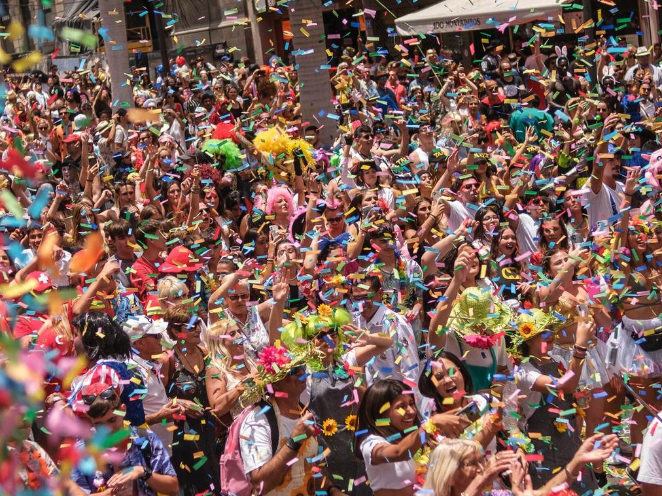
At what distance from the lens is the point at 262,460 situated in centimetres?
687

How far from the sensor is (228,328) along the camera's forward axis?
8.27 meters

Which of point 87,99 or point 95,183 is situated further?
point 87,99

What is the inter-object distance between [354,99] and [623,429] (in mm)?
10838

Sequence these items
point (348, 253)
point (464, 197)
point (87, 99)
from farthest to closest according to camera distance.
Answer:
point (87, 99) → point (464, 197) → point (348, 253)

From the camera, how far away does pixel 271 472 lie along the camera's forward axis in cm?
678

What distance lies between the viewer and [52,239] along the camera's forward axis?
230 centimetres

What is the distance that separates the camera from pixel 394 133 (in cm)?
1694

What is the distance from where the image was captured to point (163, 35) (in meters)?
29.8

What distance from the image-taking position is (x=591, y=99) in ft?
53.3

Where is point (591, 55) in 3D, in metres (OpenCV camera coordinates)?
(4.43, -3.28, 21.68)

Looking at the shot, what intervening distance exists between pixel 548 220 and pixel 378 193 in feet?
6.21

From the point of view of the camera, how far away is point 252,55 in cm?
4085

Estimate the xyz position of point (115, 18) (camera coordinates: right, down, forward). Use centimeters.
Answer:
(-356, -379, 2093)

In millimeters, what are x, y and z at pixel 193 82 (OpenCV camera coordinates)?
(-2768, -3350, 25541)

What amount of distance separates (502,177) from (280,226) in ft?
7.79

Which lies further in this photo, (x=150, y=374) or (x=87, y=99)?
(x=87, y=99)

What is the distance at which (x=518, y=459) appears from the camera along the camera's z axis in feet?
16.9

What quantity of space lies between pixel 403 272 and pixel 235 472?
287cm

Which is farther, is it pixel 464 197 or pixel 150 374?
pixel 464 197

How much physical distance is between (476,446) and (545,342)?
2721 mm

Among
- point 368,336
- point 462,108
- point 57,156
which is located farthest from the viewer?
point 57,156

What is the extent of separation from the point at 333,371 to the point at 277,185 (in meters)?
6.68
